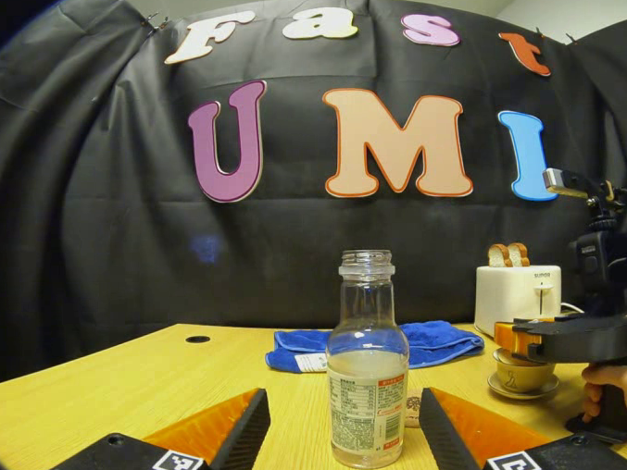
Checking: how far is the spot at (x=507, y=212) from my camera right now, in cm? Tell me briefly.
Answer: 58.7 centimetres from the camera.
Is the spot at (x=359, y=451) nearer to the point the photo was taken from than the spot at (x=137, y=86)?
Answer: yes
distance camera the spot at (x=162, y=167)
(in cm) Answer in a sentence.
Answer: Its depth is about 67.4 centimetres.
